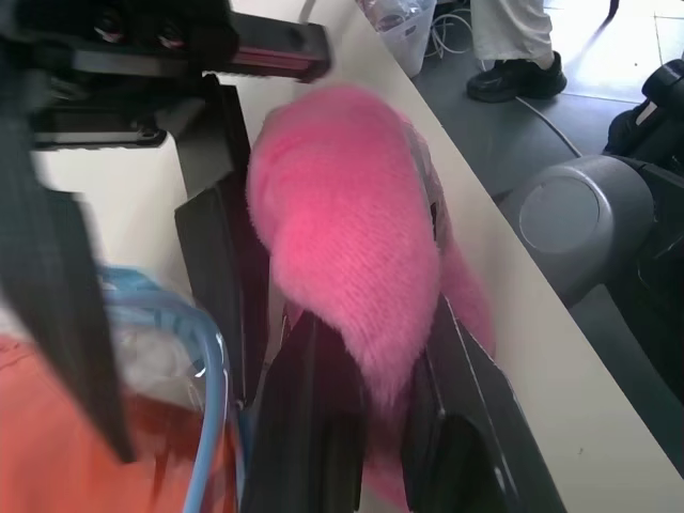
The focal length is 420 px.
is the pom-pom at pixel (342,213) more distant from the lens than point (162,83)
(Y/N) N
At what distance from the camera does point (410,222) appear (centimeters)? Estimated at 6.8 centimeters.
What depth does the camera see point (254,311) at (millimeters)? Around 107 millimeters.
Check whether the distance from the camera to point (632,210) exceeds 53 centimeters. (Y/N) N
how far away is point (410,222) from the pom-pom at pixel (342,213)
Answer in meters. Approximately 0.011 meters.
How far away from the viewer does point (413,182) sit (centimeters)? Roughly 7.4 centimeters from the viewpoint.
